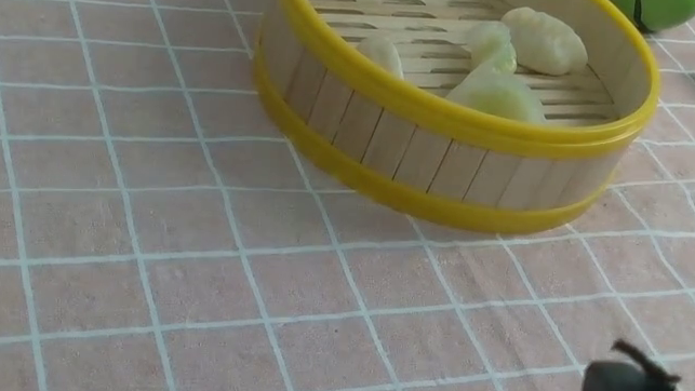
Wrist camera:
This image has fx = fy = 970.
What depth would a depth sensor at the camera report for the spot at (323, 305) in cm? Around 45.1 cm
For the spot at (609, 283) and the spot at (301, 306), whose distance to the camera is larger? The spot at (609, 283)
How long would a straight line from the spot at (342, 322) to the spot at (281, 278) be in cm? Around 3.5 cm
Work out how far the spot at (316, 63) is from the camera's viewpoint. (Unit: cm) Around 47.9 cm
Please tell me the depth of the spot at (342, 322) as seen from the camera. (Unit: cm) Around 44.8 cm
